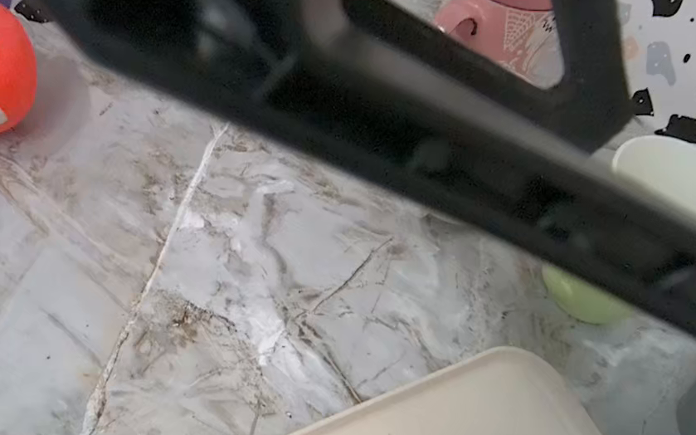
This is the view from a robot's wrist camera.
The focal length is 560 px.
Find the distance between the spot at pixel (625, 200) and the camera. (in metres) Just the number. 0.060
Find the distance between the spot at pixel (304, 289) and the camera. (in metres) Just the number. 0.391
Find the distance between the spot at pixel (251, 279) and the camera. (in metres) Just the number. 0.387
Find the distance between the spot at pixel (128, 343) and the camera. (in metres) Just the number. 0.336
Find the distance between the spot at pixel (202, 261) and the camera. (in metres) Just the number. 0.385
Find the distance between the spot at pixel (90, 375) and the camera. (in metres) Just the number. 0.318
